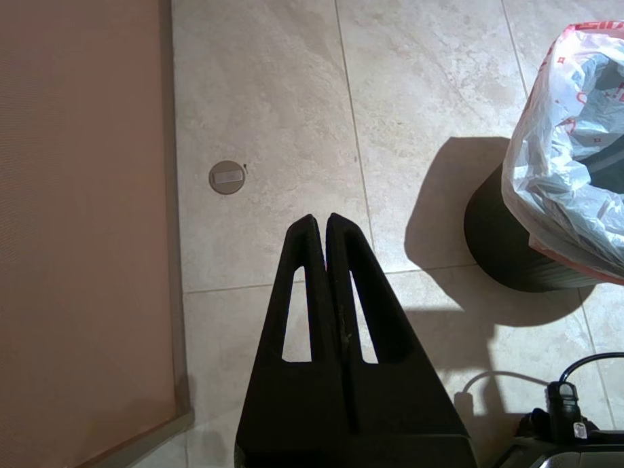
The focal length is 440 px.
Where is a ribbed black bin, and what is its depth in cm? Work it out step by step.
Pixel: (518, 267)
Opposite edges: (472, 195), (553, 289)
Apparent size = √((553 − 472)² + (289 − 195)²) = 124 px
Real size ≈ 17.9 cm
Depth = focal length × real size ÷ apparent size = 440 × 17.9 ÷ 124 = 63.5 cm
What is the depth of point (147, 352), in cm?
51.2
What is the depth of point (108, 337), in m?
0.420
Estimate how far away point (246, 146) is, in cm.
74.1
